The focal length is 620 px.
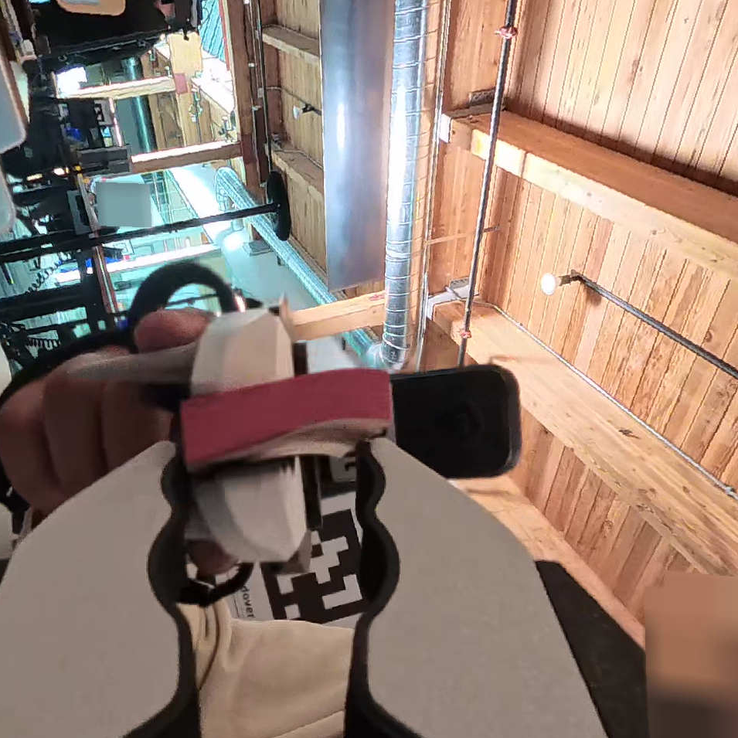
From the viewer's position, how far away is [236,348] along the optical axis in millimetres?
134

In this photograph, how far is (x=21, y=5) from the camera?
140.4 centimetres

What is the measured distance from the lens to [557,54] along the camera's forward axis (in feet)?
13.299

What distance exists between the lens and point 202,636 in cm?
44.9

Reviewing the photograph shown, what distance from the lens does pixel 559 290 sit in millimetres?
4318

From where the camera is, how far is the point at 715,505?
3.291 m

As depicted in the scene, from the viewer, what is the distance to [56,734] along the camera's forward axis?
0.186 feet

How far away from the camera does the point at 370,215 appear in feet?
16.448

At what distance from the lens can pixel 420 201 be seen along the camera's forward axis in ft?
14.181
